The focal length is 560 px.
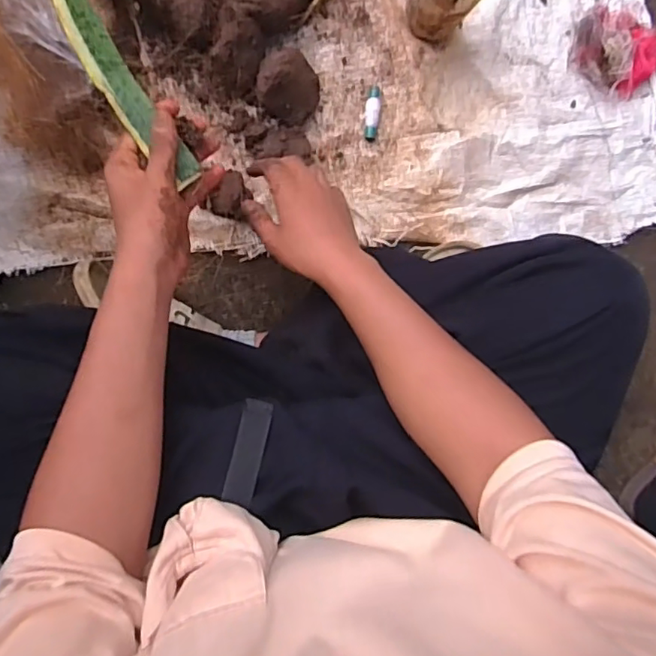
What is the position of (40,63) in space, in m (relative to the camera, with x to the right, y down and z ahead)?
(-0.277, -0.255, 0.542)

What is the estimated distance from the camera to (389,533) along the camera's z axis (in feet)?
1.397

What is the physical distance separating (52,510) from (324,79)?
53.8cm

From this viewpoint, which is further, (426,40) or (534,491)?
(426,40)

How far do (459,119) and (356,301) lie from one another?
326 mm

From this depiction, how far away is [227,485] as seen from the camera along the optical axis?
1.460 feet

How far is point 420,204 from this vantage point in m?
0.690

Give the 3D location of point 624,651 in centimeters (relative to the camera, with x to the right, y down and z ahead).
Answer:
(14.0, 15.3, 26.6)

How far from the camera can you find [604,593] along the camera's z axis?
0.980 feet

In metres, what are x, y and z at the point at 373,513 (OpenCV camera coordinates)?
(0.036, 0.147, 0.446)

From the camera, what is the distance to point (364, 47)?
66.5 centimetres

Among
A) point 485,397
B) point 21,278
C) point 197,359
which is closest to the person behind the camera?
point 485,397

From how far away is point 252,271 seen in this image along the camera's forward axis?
67.6 centimetres

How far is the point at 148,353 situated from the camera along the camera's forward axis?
1.426 ft

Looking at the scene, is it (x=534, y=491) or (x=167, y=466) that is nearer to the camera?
(x=534, y=491)

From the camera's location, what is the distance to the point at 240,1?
58.9 cm

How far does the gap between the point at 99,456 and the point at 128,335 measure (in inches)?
3.53

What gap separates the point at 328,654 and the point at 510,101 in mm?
636

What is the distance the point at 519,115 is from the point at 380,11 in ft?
0.681

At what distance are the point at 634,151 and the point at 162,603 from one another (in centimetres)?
74.4

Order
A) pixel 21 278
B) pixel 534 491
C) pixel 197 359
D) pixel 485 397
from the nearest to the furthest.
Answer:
pixel 534 491 < pixel 485 397 < pixel 197 359 < pixel 21 278

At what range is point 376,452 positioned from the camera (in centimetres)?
45.8

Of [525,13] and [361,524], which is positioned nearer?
[361,524]
